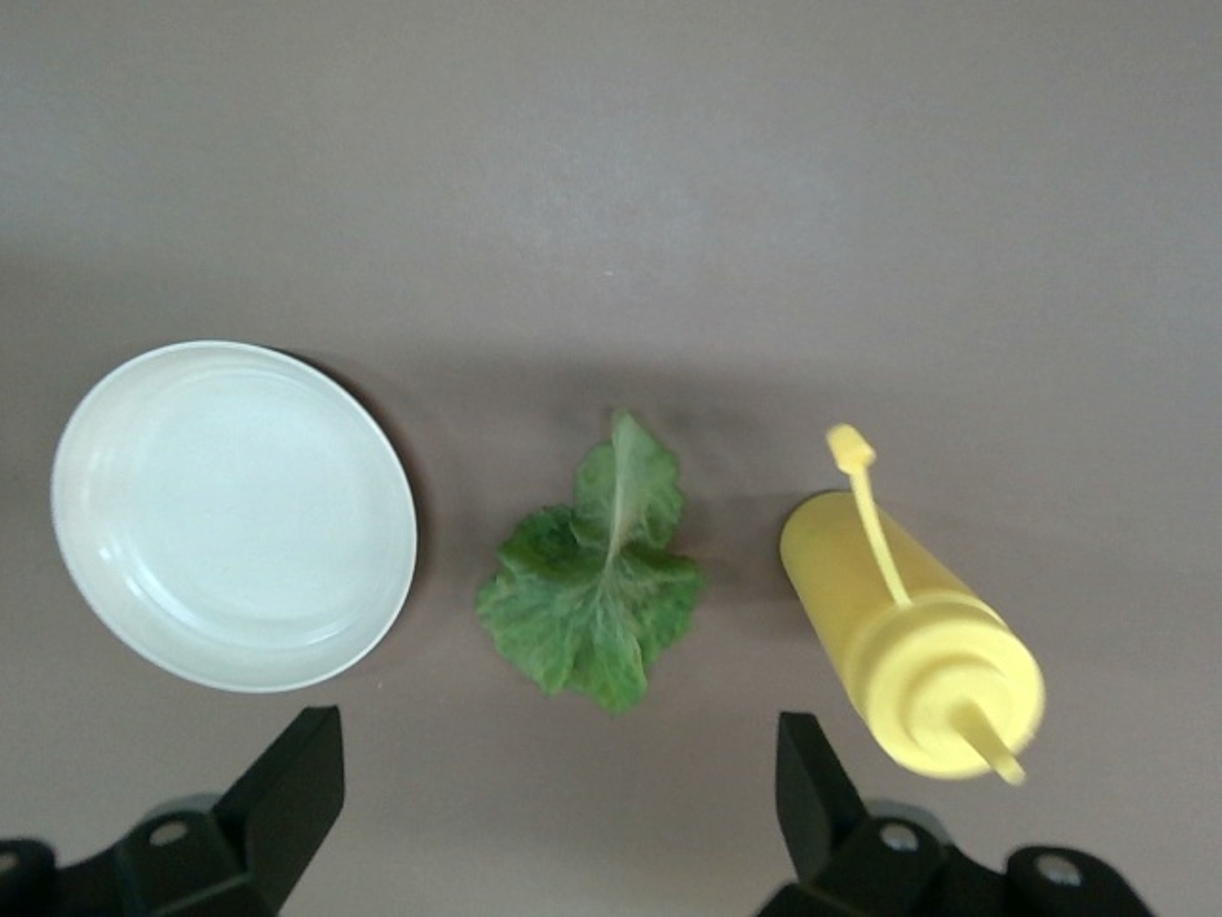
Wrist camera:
The lettuce measures fourteen centimetres across.
